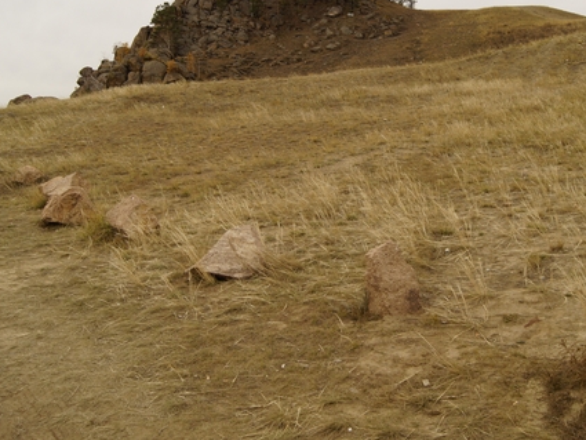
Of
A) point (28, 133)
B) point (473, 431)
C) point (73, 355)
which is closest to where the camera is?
point (473, 431)

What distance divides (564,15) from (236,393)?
182 feet

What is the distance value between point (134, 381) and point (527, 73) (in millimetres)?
22443

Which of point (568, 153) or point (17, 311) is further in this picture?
point (568, 153)

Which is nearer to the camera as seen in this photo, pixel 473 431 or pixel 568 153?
pixel 473 431

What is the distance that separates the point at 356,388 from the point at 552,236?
264 cm

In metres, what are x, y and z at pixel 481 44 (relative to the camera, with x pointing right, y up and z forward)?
(14.87, 13.79, 39.92)

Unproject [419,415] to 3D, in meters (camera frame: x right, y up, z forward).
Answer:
(0.67, -1.02, 2.80)

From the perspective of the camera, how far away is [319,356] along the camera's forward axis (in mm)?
3589

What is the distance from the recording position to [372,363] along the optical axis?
132 inches

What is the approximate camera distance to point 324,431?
2857mm

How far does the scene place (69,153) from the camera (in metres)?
14.1

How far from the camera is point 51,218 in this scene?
7.67 m

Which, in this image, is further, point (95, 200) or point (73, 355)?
point (95, 200)

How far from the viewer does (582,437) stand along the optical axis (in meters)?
2.40

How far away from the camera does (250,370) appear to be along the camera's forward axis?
358cm

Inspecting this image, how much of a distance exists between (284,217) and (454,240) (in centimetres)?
229

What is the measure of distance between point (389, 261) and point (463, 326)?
715 millimetres

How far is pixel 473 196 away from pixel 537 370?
13.0 ft

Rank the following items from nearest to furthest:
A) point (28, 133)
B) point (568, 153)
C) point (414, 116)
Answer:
point (568, 153) < point (414, 116) < point (28, 133)

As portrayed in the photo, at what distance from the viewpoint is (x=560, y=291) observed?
146 inches

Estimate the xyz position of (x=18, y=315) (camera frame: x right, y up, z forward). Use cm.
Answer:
(-233, -80, 494)

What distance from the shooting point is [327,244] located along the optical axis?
5.49m
